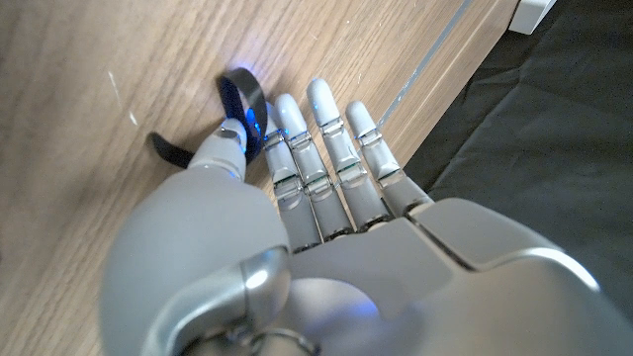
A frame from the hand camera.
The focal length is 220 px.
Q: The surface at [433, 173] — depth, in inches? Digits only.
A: 21
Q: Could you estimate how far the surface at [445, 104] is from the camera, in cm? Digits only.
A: 48
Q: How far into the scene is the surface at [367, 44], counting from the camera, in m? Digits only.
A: 0.19
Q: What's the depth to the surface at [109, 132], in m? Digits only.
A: 0.10
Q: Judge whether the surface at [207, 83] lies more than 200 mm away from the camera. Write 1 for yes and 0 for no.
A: 0
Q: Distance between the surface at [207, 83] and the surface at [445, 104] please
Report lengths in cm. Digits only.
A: 51
